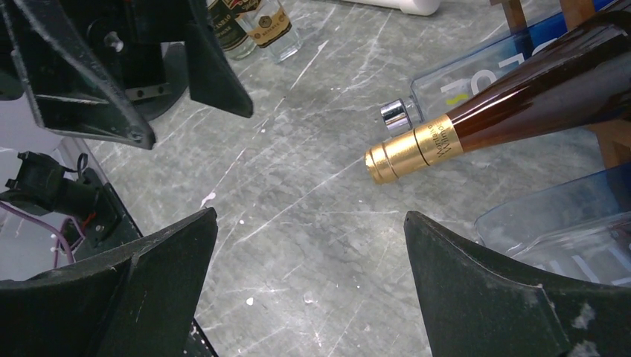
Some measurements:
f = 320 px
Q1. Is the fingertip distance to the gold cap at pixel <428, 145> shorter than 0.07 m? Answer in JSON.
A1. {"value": false}

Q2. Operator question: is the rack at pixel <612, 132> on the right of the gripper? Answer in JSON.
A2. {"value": true}

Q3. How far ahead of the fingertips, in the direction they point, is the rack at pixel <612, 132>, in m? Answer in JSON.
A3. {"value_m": 0.07}

